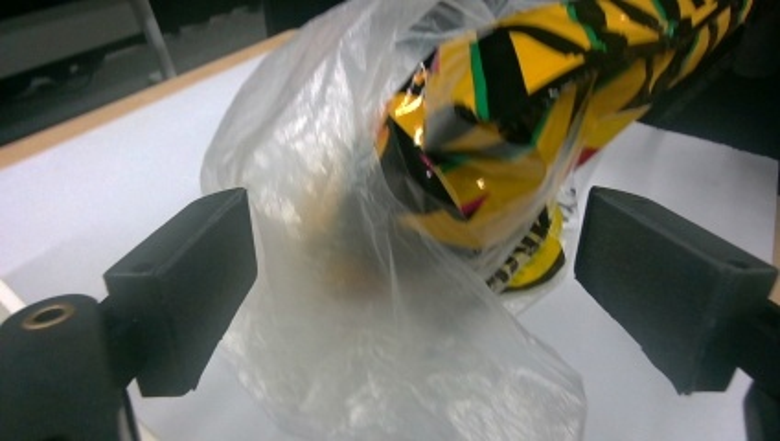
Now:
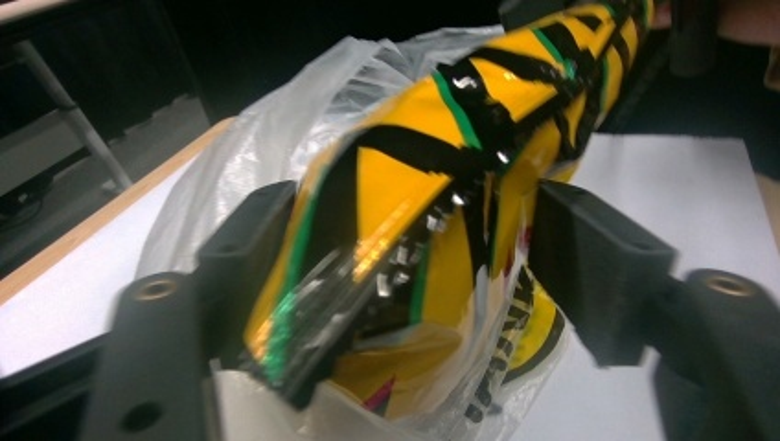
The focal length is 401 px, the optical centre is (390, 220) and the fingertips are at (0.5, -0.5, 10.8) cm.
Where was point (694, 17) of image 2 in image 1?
[768, 18]
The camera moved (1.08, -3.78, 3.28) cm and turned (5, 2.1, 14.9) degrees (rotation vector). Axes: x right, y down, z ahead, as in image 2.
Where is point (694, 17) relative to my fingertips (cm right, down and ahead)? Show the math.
Same point in image 1: (768, 18)
Lens distortion: small
Without the rotation = (768, 18) rotated by (-5, -2.1, -14.9) degrees = (670, -15)
Shift in y = -15 - 17 = -32 px
Pixels from centre = -15 - 220 = -235 px
Depth = (focal length * move down - pixels from centre * move ahead) / shift = (401 * (-3.78) - (-235) * 3.28) / (-32) = (-1515.78 - (-770.8)) / (-32) = -744.98 / (-32) = 23.3 cm
Right of the camera: about 17.9 cm
Down from the camera: about -11.9 cm
Offset = (right, down, depth) - fingertips = (17.9, -11.9, 23.3) - (0.5, -0.5, 10.8) = (17.4, -11.4, 12.5) cm
Would closing now pinch that exact spot? no
